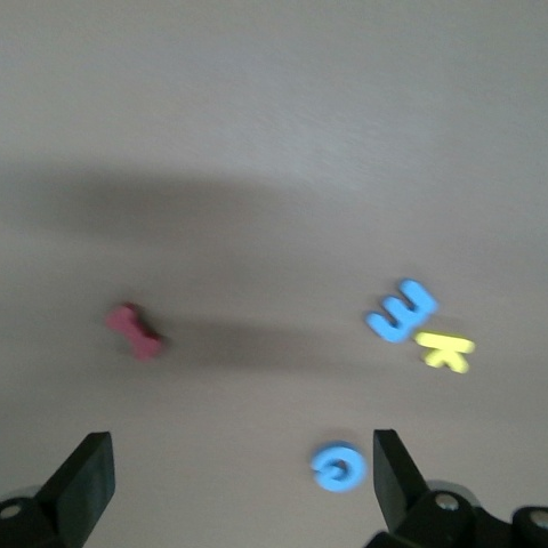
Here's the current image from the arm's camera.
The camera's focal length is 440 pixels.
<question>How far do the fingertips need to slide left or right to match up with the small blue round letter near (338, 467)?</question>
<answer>Right: 51 millimeters</answer>
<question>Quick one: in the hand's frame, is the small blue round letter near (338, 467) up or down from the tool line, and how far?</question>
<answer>Down: 68 millimeters</answer>
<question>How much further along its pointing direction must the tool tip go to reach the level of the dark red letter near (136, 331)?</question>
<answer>79 millimeters</answer>
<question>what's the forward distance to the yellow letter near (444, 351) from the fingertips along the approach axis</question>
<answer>87 millimeters</answer>
